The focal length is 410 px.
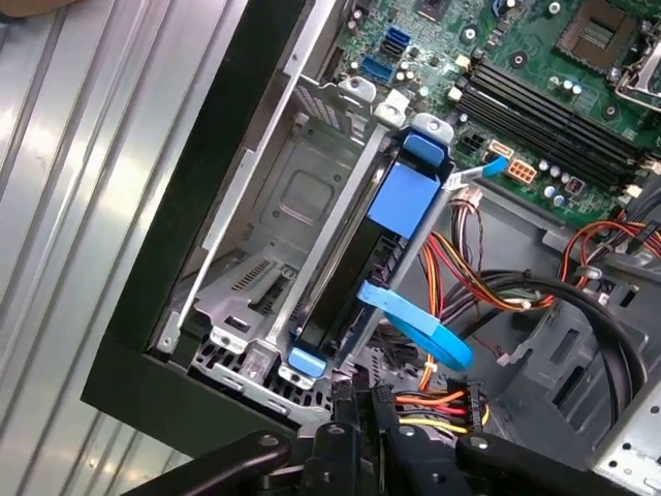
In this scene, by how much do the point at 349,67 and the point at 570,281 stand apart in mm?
226

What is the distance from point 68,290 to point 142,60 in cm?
20.8

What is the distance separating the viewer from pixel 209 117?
15.5 centimetres

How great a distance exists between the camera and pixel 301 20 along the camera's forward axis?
0.488 ft

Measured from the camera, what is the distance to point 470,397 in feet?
0.57

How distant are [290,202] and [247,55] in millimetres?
185

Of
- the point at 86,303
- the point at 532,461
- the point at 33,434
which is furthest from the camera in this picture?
the point at 33,434

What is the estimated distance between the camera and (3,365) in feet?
1.23

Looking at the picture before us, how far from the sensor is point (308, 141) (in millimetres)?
323

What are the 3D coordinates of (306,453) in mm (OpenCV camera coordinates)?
(-6, 52, 106)

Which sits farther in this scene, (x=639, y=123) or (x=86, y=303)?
(x=86, y=303)

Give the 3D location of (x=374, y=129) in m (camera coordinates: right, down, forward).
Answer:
(0.019, -0.053, 0.175)

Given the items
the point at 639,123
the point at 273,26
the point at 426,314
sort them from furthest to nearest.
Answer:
1. the point at 639,123
2. the point at 426,314
3. the point at 273,26

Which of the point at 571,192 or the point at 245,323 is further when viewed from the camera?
the point at 571,192

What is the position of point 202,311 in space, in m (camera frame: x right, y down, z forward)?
(-0.058, 0.027, 0.187)

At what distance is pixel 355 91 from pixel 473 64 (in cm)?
15.7

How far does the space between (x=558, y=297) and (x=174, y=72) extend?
1.074ft

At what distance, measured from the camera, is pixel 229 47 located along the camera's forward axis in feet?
0.49

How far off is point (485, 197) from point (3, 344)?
44.4 cm

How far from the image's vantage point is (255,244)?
33.8cm

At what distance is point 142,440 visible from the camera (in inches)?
14.99

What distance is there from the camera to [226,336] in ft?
0.61

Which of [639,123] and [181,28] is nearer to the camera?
[639,123]
